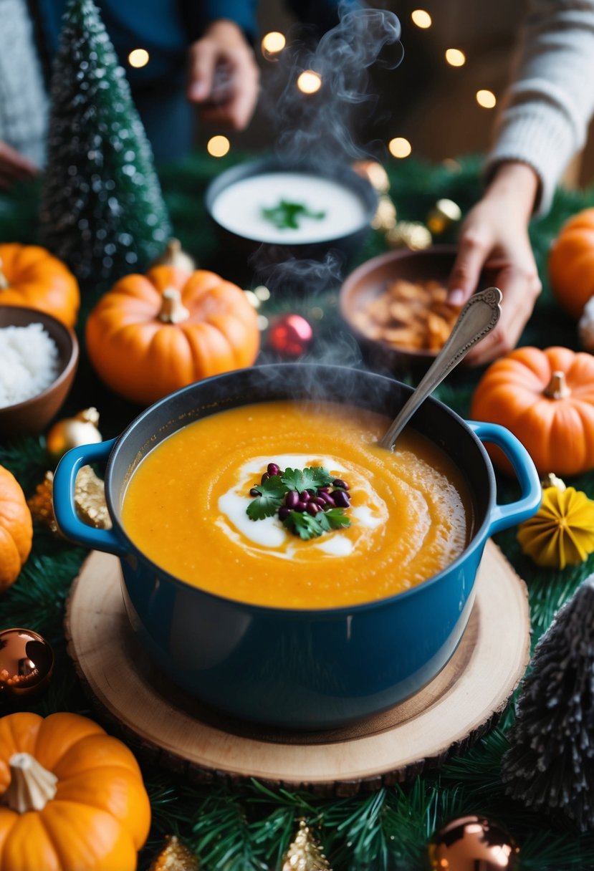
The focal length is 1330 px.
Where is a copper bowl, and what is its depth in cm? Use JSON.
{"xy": [380, 283], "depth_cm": 112.6}
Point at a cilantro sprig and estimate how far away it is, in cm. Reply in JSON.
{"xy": [300, 500], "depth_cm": 78.6}
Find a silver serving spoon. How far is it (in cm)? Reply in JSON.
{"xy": [449, 354], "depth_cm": 87.2}
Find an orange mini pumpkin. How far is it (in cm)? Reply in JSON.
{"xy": [170, 331], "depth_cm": 100.8}
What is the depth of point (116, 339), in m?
1.006
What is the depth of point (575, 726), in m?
0.719
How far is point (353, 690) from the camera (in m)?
0.726
